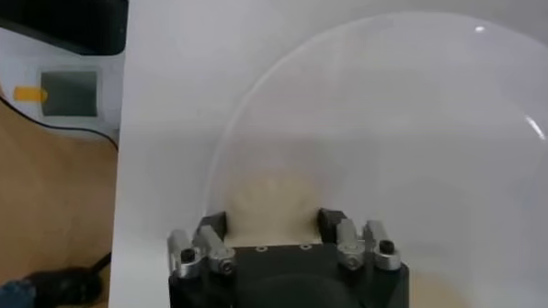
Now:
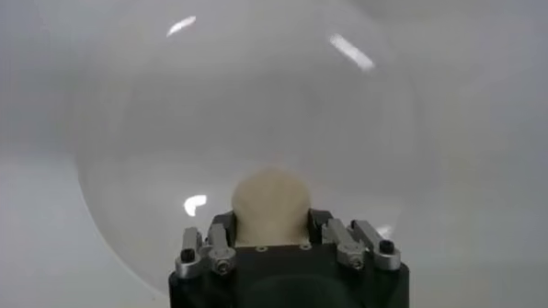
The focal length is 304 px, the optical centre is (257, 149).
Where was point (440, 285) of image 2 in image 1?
out of view
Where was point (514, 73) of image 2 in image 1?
out of view
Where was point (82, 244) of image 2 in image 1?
out of view
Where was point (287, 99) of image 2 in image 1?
[441, 177]
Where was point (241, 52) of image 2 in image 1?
[386, 120]
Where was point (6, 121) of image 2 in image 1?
[131, 190]
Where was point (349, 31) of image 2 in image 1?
[525, 94]
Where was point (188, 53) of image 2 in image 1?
[323, 121]
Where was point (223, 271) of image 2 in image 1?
on the gripper
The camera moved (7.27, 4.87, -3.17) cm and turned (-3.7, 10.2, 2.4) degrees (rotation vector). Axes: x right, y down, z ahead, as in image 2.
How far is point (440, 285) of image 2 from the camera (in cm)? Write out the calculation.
In image 1: out of view, so can't triangulate
Estimated depth ≈ 31.0 cm
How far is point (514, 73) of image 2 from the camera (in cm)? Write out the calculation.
In image 1: out of view, so can't triangulate
Estimated depth ≈ 32.5 cm
